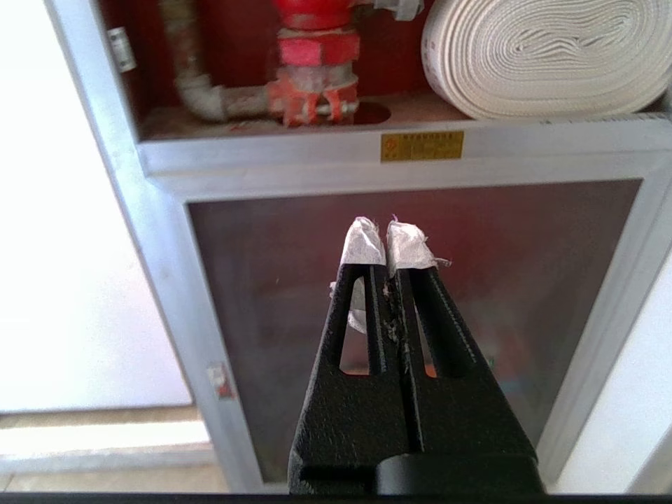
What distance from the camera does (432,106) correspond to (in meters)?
0.559

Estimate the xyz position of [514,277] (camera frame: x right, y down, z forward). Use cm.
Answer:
(24.2, 3.5, 60.7)

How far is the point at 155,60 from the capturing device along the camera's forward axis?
52.2 centimetres

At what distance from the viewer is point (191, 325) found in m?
0.658

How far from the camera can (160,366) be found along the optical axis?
1067mm

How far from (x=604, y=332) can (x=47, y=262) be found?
0.996 meters

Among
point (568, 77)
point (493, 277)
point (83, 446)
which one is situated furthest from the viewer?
point (83, 446)

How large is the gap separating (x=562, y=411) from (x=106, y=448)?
1.123 m

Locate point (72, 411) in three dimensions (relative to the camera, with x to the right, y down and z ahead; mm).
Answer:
(-684, 414, 1179)

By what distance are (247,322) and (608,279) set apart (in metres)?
0.505

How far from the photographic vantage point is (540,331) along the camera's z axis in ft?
2.225

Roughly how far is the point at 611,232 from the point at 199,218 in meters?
0.508

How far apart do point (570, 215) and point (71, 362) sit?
108.3 centimetres

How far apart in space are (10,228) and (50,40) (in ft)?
1.228

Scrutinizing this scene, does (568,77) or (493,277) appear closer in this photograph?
(568,77)

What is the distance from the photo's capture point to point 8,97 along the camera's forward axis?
2.281 feet

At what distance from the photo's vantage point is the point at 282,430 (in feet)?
2.760

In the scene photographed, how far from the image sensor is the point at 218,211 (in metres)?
0.540

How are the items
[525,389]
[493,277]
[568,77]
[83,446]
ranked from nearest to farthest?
1. [568,77]
2. [493,277]
3. [525,389]
4. [83,446]

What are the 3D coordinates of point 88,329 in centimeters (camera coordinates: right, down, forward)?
(-54.0, 16.9, 99.4)

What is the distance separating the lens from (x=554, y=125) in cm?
46.7

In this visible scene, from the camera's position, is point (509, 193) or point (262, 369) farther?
point (262, 369)

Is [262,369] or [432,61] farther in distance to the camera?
[262,369]
